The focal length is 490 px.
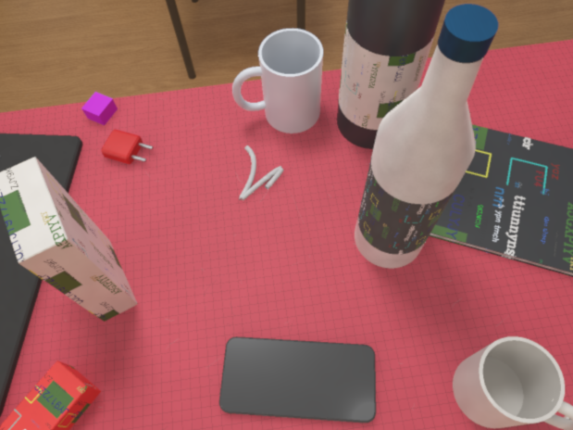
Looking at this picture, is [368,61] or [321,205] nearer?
[368,61]

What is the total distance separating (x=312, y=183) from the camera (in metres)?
0.582

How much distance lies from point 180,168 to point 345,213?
209mm

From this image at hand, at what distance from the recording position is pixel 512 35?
5.664ft

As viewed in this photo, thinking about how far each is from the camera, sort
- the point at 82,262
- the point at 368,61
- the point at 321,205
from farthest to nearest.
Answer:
1. the point at 321,205
2. the point at 368,61
3. the point at 82,262

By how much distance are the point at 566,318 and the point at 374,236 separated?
0.721 ft

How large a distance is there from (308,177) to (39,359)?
35.2 centimetres

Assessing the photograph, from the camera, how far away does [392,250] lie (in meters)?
0.488

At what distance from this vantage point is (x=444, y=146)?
0.345 meters

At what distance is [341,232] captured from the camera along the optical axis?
552 mm

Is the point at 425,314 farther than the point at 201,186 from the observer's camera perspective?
No

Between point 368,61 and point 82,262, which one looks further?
point 368,61

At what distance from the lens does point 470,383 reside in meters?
0.424

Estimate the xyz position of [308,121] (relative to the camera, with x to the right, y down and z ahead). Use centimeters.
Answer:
(2.8, -11.6, 60.4)

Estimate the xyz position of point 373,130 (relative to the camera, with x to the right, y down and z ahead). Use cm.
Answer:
(10.1, -9.9, 56.7)

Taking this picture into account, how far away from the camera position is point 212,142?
613 millimetres

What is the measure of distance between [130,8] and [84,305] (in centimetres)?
168.6

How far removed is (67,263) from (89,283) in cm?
4.8

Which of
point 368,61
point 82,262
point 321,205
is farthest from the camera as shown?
point 321,205

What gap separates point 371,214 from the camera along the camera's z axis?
1.491 ft

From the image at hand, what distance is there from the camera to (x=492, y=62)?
25.87 inches

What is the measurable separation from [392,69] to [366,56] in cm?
2.9

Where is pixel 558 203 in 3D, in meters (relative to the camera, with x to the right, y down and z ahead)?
(0.307, -0.013, 0.550)
